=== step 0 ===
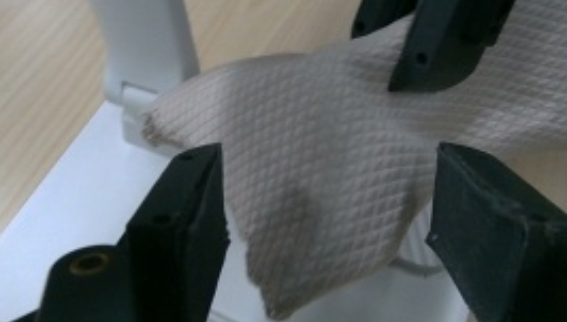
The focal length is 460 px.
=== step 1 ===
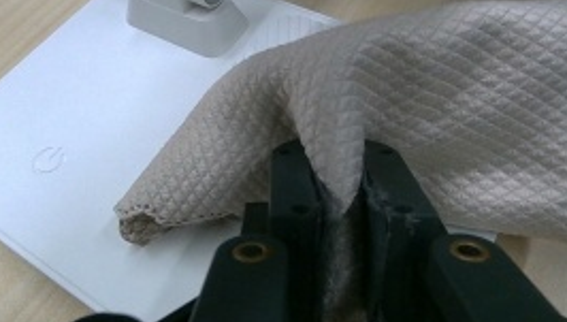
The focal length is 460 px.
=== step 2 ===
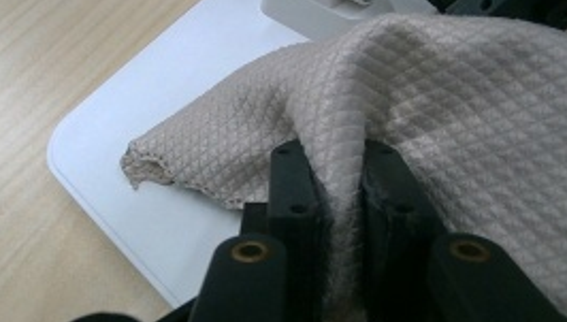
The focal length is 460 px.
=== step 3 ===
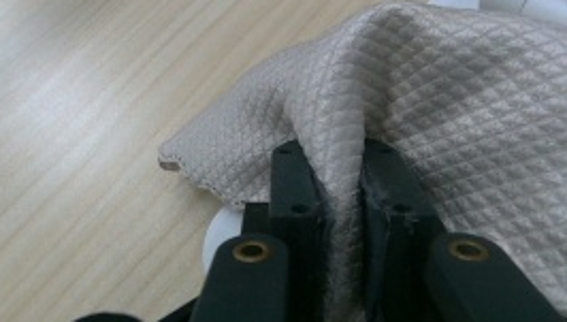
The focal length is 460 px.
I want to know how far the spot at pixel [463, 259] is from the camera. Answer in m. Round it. 0.06 m
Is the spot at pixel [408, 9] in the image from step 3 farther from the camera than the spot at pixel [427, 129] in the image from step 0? no
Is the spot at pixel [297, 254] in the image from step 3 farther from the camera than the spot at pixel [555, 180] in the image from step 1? no
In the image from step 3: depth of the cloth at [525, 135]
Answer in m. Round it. 0.07 m
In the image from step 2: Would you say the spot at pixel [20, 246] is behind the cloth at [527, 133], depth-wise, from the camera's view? yes
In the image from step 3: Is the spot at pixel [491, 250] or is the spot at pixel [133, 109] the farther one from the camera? the spot at pixel [133, 109]
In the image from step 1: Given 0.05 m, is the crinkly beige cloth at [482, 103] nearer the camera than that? no
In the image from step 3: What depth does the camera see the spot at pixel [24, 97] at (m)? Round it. 0.20 m
